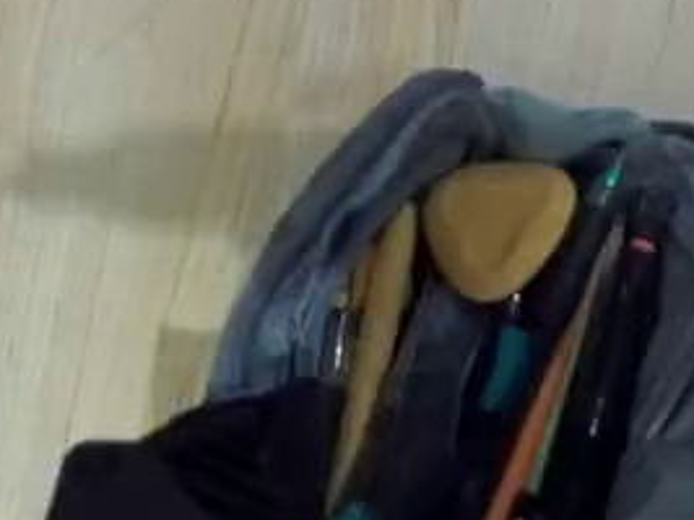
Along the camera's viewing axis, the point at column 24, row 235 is 28.8 centimetres out.
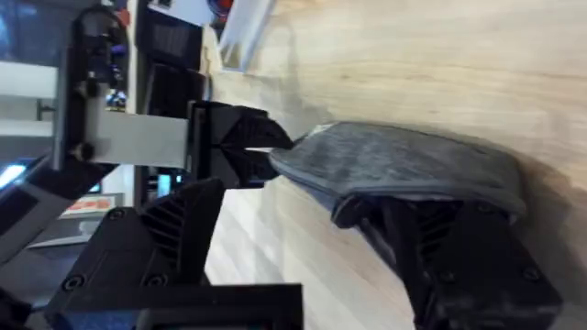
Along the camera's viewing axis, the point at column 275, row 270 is 50.2 centimetres out.
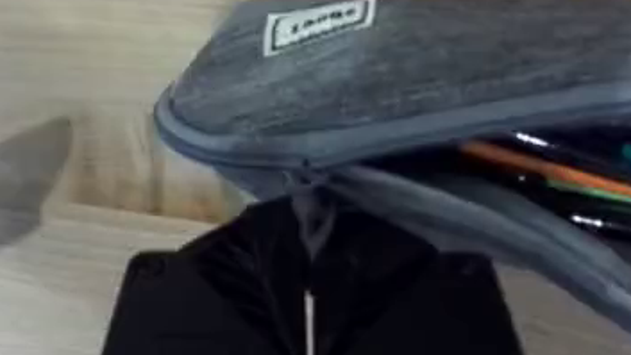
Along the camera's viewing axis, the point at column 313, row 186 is 19.6 centimetres out.
